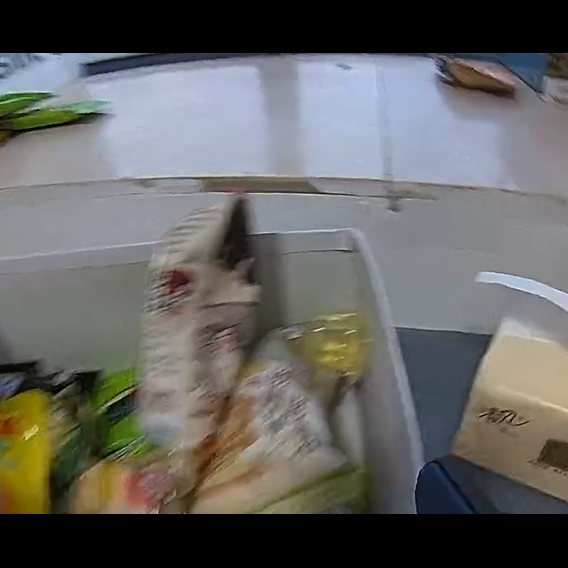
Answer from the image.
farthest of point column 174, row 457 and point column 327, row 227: point column 327, row 227
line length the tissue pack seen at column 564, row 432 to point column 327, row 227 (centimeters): 22.2
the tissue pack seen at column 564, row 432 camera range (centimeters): 24.5
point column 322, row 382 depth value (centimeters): 27.4
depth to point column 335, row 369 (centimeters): 29.1
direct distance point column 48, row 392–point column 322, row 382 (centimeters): 17.6
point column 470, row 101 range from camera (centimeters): 53.8
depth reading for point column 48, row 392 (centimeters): 29.9
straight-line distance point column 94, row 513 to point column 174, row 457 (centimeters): 5.2
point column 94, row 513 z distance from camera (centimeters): 22.5
